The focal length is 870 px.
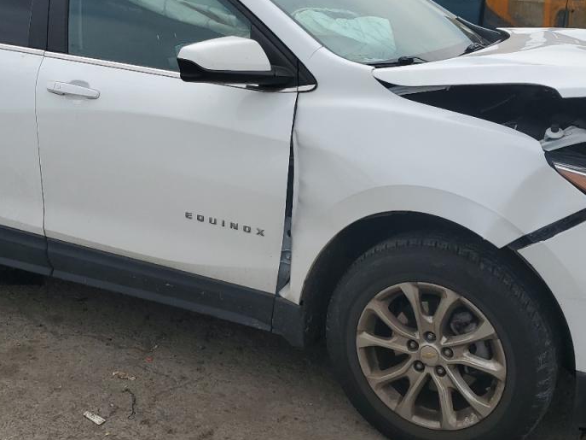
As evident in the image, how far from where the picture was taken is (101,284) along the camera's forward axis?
3637 mm

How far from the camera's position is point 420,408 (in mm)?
3093

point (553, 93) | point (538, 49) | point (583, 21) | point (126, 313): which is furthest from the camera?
point (583, 21)

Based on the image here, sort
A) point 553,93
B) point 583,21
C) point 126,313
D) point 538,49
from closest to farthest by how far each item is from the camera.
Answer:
point 553,93
point 538,49
point 126,313
point 583,21

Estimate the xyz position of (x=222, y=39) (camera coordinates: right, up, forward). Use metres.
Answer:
(-0.25, 0.62, 2.98)

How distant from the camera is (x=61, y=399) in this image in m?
3.44

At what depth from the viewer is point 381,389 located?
310 cm

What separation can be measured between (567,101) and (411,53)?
0.63 metres

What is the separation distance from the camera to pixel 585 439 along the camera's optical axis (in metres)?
3.27

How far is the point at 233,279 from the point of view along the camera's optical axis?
3285 millimetres

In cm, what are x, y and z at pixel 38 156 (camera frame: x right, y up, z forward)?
(-106, 26, 357)

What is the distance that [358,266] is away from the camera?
9.91 ft

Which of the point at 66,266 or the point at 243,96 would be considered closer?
the point at 243,96

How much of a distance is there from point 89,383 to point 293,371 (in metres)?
0.86

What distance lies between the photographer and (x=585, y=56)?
331cm

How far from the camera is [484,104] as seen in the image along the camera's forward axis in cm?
298

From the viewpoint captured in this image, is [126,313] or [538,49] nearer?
[538,49]

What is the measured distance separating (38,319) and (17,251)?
0.51 m

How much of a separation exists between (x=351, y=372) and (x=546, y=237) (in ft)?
2.84

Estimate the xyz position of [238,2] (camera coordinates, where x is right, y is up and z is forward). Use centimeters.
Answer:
(-20, 81, 319)

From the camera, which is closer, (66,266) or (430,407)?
(430,407)

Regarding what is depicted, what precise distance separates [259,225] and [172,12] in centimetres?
93

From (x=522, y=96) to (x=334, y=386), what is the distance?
1420 millimetres
